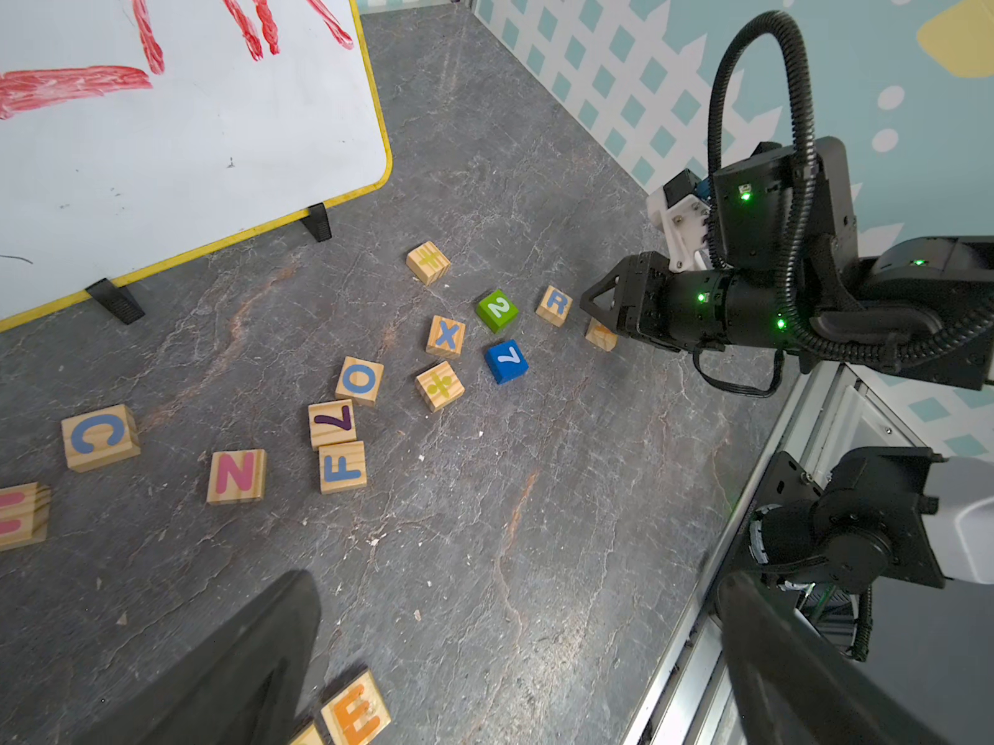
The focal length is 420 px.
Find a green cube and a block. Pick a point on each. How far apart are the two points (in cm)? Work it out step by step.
Green cube: pixel (496, 308), depth ~ 39.9 cm
Block: pixel (98, 433), depth ~ 25.6 cm
Offset in the image plane ~ 25.4 cm
Depth offset = 39.9 - 25.6 = 14.3 cm
Distance = sqrt(offset in the image plane**2 + depth offset**2) = sqrt(25.4**2 + 14.3**2) = 29.1 cm
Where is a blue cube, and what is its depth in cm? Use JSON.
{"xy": [504, 355], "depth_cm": 38.1}
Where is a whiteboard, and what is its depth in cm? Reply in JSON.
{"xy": [214, 133], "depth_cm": 29.9}
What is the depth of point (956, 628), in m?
0.446
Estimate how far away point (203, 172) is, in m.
0.301
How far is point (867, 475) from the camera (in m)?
0.301
